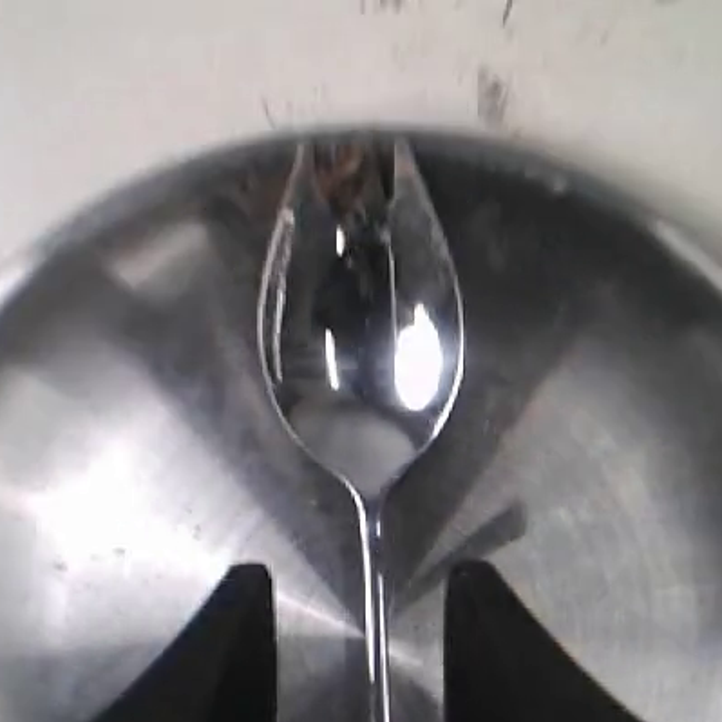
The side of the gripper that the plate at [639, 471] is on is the right.
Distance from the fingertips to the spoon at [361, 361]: 6.3 centimetres.
